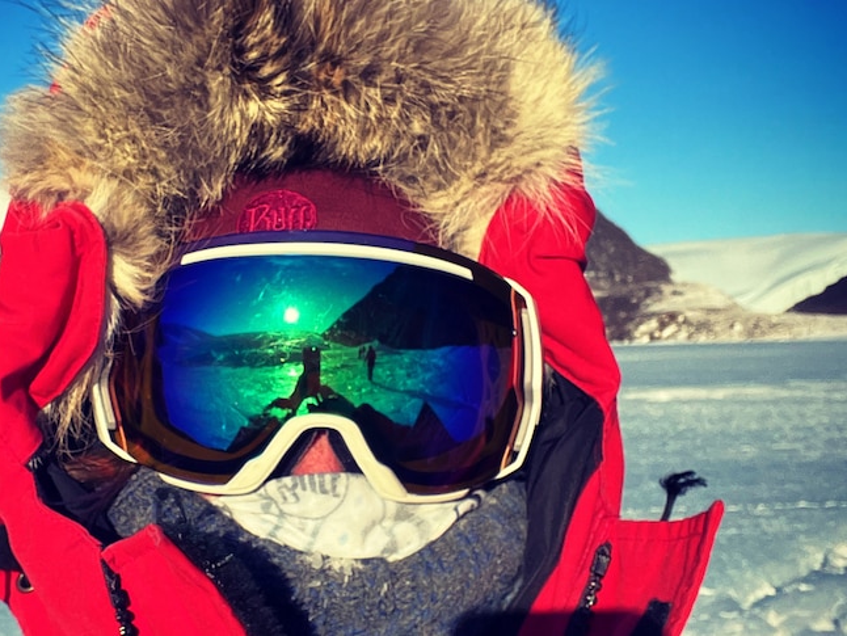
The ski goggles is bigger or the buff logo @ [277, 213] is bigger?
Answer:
The ski goggles, at its longest.
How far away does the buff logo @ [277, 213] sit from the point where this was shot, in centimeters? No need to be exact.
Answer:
44 centimeters or so.
